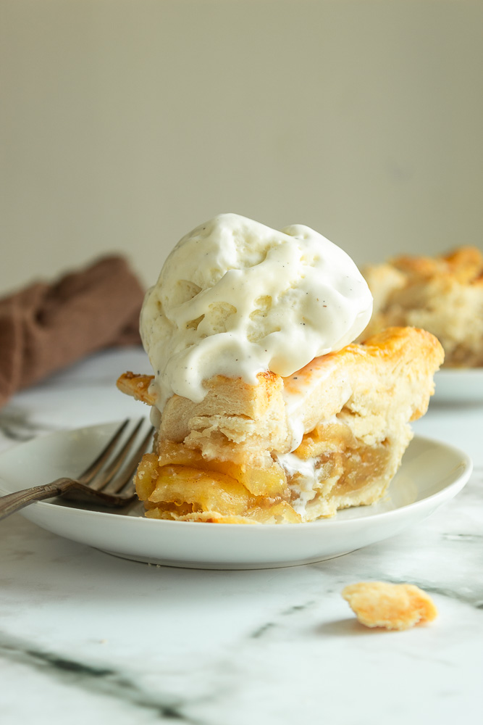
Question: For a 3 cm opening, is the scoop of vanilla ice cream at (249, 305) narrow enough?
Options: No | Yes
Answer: No

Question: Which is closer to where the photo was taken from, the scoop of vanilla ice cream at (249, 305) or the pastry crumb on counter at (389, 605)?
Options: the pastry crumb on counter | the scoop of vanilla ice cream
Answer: the pastry crumb on counter

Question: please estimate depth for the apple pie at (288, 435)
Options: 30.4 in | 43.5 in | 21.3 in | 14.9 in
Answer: 14.9 in

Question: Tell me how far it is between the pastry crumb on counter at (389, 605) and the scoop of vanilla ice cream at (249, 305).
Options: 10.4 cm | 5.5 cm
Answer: 10.4 cm

